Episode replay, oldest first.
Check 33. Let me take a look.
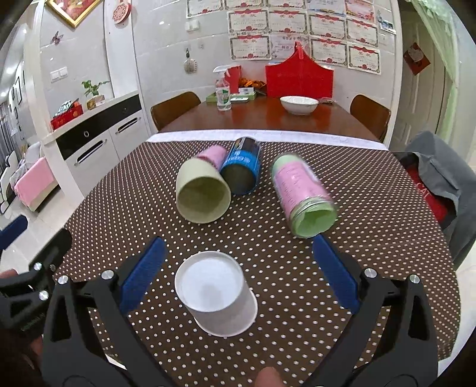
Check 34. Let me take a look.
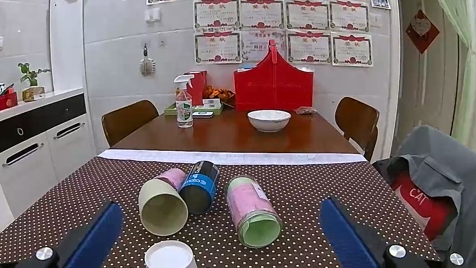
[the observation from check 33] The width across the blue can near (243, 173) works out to sixty-six millimetres.
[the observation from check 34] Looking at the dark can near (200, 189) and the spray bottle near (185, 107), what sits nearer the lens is the dark can.
